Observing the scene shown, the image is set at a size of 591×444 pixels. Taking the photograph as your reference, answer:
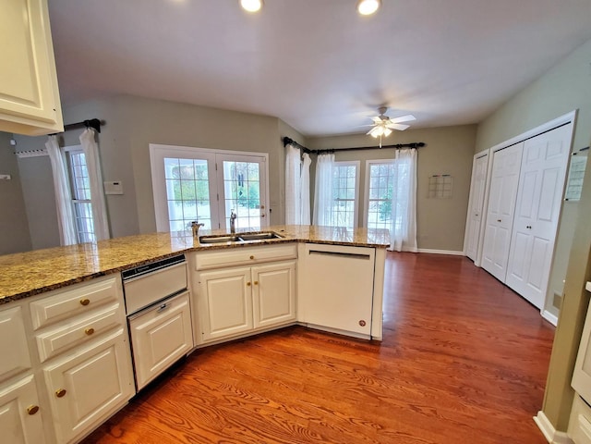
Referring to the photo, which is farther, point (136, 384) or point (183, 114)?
point (183, 114)

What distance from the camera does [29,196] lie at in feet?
12.3

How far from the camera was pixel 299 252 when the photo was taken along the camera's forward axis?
2.05m

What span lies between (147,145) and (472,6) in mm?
3597

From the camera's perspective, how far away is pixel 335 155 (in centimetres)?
529

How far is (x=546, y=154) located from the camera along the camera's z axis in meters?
2.52

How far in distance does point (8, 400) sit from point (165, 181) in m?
2.77

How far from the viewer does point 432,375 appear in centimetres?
163

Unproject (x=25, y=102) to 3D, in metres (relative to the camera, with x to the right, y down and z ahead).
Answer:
(-1.39, -0.62, 1.18)

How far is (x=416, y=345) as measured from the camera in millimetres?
1940

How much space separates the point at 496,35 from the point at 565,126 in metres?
1.23

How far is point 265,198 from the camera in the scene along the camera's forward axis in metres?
3.91

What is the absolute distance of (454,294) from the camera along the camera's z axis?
2.89m

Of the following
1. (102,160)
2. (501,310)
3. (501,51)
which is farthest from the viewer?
(102,160)

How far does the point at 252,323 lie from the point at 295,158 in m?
3.25

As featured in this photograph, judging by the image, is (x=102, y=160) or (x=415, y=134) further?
(x=415, y=134)

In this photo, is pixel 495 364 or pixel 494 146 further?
pixel 494 146

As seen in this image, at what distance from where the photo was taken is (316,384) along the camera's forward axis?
61.4 inches

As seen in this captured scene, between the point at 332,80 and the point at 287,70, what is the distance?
1.84ft

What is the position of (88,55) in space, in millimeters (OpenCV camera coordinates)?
(-1933, -1554, 2123)

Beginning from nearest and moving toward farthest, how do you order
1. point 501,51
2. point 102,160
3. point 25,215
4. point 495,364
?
1. point 495,364
2. point 501,51
3. point 102,160
4. point 25,215

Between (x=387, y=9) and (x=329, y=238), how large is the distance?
172cm

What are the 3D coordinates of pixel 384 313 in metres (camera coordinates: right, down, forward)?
(0.96, 0.98, 2.45)
